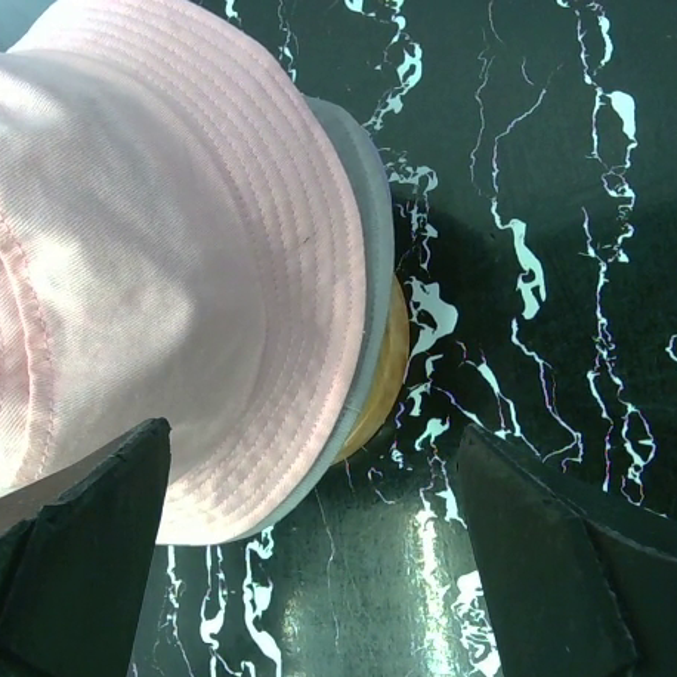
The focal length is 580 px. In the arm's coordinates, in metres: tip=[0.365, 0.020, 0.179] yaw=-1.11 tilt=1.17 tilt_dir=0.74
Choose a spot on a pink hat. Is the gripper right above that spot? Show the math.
Pink hat: pixel (99, 235)
Where the gripper would land: (499, 457)
Error right in the image ≈ -0.042 m
Error up in the image ≈ 0.053 m
Image right, in the arm's axes = (cos(yaw), sin(yaw)) = (cos(-1.11), sin(-1.11)) = (0.445, -0.896)
Image up, in the arm's axes = (-sin(yaw), cos(yaw)) = (0.896, 0.445)
Move = error right · image right + error up · image up = -0.042 · (0.445, -0.896) + 0.053 · (0.896, 0.445) = (0.029, 0.061) m
Target = tip + move = (0.365, 0.020) + (0.029, 0.061) = (0.394, 0.081) m
Distance to move = √(0.029² + 0.061²) = 0.068 m
Lined up (within 0.02 m)? 0.068 ≥ 0.02, so no
